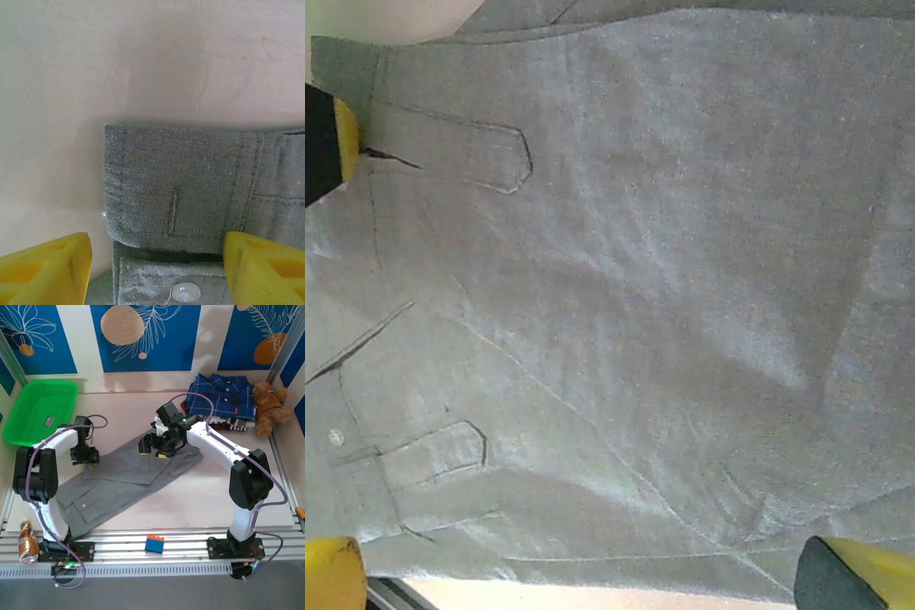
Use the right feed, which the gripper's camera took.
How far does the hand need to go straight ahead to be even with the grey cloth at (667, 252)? 0.139m forward.
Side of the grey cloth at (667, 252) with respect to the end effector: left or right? The grey cloth at (667, 252)? right.
